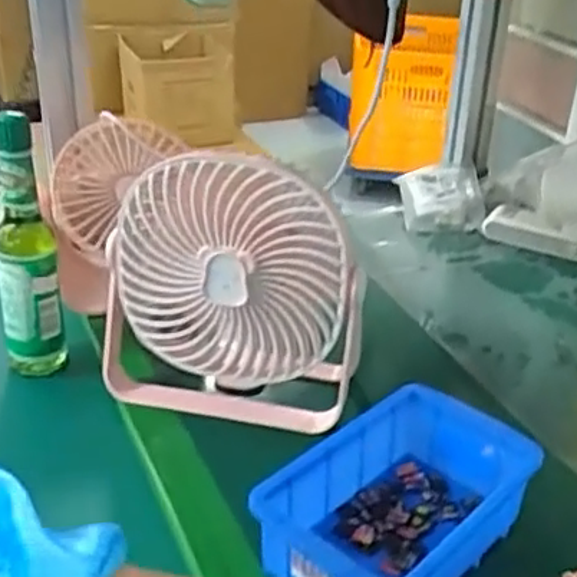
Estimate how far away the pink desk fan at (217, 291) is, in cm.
52.8
